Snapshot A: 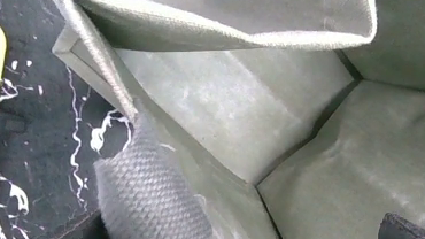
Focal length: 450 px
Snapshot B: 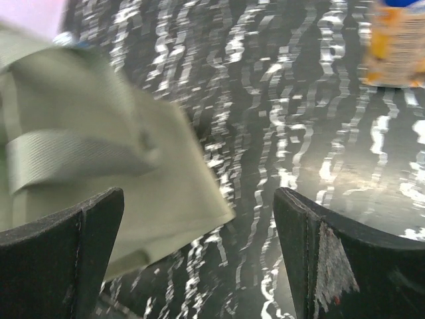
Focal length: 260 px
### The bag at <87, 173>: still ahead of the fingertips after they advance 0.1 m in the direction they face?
nope

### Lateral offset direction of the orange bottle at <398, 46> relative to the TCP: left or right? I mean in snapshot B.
In the photo, the orange bottle at <398, 46> is found to the right of the gripper.

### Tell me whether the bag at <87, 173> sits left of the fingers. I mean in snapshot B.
yep

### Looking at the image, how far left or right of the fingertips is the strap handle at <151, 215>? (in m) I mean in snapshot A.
I need to move sideways to line up with the strap handle at <151, 215>, and the move is 0.02 m left.

